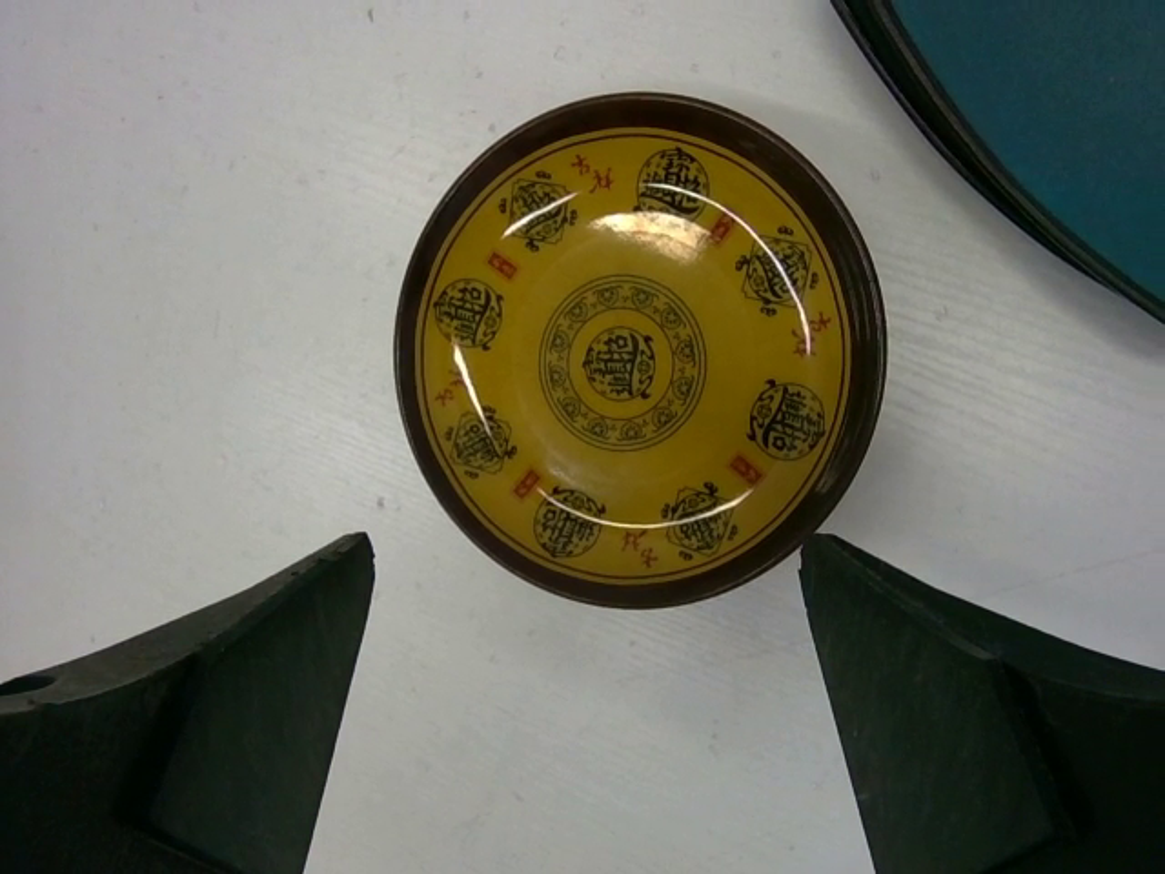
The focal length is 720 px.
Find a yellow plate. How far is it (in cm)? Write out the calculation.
Location: (636, 345)
Edge pixels: (639, 95), (639, 605)
Size in pixels = 605 - 95 = 510 px
Actual size ≈ 14.9 cm
Depth = focal length * actual size / size in pixels = 720 * 14.9 / 510 = 21.0 cm
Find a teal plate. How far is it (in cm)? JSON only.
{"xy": [1058, 128], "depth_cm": 18.9}
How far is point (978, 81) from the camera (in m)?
0.191
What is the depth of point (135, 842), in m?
0.072
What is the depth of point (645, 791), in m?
0.268
